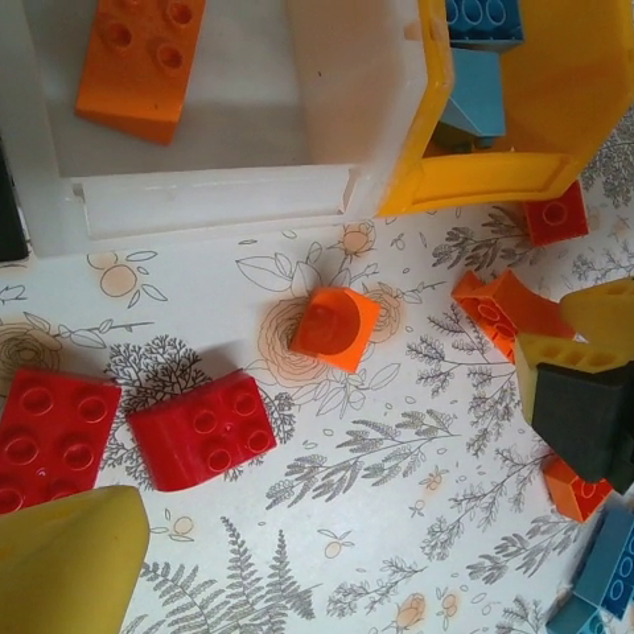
**Question:** If the gripper is at the image centre, which way, right or left, must it move in the image to get away from the red lego at pixel x=58, y=415?
A) right
B) left
**Answer:** A

**Question:** Which of the red lego at pixel x=58, y=415 or the blue lego at pixel x=474, y=106 would a right-to-left scan of the image pass over first?
A) the blue lego
B) the red lego
**Answer:** A

